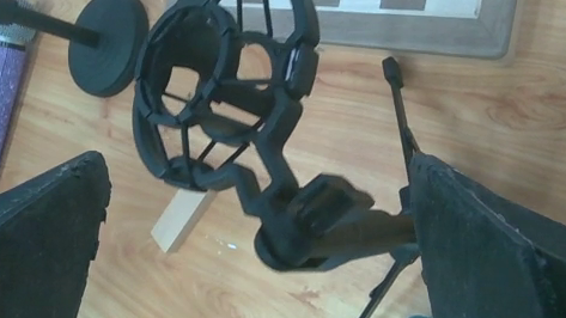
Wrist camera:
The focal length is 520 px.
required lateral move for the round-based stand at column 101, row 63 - Left
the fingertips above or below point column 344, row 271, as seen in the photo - Above
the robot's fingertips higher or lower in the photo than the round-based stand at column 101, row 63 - Lower
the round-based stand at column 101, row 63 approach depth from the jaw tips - 27.2 cm
